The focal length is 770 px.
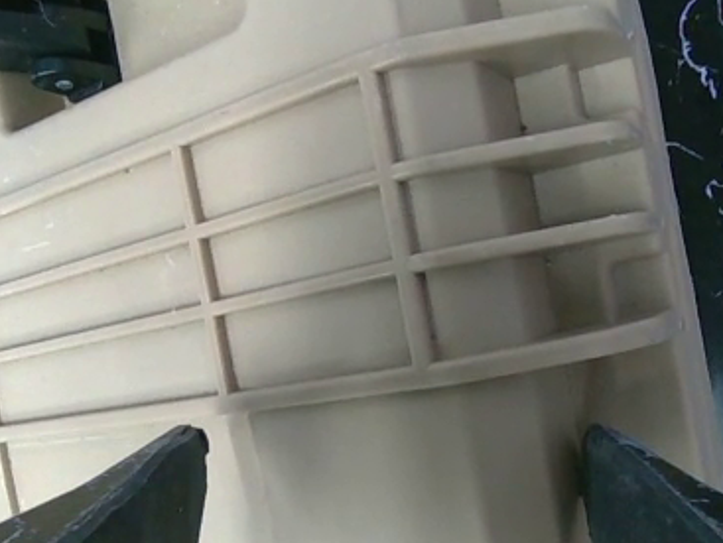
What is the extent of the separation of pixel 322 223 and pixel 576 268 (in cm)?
4.8

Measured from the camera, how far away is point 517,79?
0.477ft

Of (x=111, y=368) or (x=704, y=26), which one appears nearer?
(x=111, y=368)

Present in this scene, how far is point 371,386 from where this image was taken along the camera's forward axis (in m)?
0.142

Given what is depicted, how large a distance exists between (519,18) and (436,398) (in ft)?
0.221

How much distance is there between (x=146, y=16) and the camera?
0.630ft

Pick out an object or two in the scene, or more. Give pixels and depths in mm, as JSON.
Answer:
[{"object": "ribbed lid", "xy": [282, 246], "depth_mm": 152}]

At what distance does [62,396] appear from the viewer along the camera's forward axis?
0.627 feet

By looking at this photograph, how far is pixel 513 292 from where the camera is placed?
0.137 m

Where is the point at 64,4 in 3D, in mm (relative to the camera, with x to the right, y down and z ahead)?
(-69, -62, 191)

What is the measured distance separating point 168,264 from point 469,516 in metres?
0.083

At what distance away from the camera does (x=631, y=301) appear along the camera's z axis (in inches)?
5.62

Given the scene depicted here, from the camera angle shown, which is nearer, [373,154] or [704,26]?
[373,154]

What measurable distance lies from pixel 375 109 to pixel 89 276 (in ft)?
0.276

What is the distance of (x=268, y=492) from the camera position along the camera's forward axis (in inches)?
6.27

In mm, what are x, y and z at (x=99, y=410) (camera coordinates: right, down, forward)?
(-62, 33, 185)

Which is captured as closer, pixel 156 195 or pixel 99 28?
pixel 156 195

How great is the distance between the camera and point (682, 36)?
311 millimetres
